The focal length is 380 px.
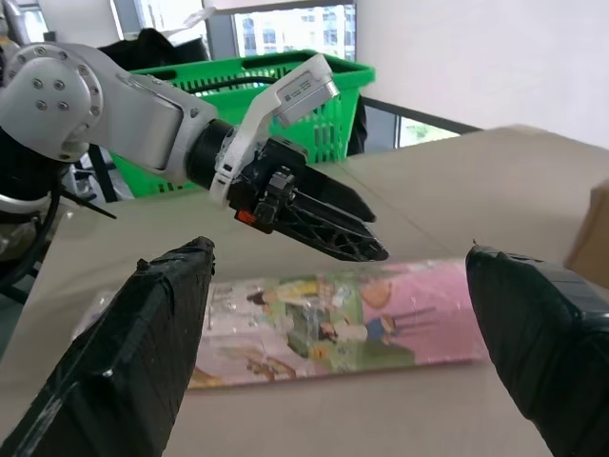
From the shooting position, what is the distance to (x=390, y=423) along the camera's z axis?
0.21 meters

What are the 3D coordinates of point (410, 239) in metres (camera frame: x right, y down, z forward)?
(0.113, 0.012, 0.383)

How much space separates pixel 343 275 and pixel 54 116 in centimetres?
19.1

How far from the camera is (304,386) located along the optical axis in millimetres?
237

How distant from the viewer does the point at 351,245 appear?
0.760 ft

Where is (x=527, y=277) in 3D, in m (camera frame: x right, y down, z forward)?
(0.046, 0.010, 0.075)

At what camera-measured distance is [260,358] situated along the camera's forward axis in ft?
0.77

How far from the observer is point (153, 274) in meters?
0.07

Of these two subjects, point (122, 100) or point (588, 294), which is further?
point (122, 100)

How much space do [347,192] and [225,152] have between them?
10.9 centimetres

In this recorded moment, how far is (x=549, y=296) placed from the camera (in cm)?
6.8

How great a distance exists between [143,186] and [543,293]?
0.52 m

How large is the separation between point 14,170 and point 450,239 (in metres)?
0.36

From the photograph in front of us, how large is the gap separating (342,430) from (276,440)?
1.47 inches

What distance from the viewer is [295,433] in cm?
21.1

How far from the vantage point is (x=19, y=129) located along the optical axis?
20.7 centimetres

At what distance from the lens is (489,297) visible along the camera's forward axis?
0.285ft

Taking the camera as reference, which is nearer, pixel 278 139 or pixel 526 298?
pixel 526 298

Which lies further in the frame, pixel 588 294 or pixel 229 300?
pixel 229 300

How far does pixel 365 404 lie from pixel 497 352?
16.0 centimetres

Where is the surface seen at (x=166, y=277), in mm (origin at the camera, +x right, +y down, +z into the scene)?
(-26, 10, 73)
